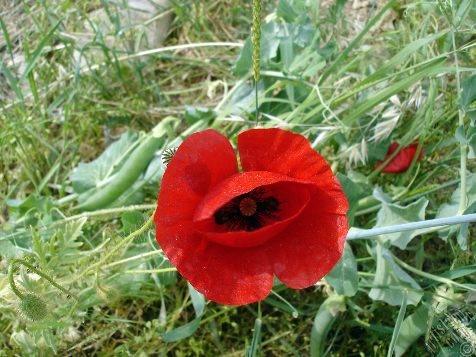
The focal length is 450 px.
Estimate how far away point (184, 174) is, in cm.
17.2
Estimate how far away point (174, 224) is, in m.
0.172
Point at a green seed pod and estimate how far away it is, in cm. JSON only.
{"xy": [32, 307], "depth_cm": 18.0}
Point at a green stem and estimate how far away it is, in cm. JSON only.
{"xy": [461, 144], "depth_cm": 21.2}
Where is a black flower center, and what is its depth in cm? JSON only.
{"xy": [248, 211], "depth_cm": 19.8}
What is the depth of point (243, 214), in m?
0.202
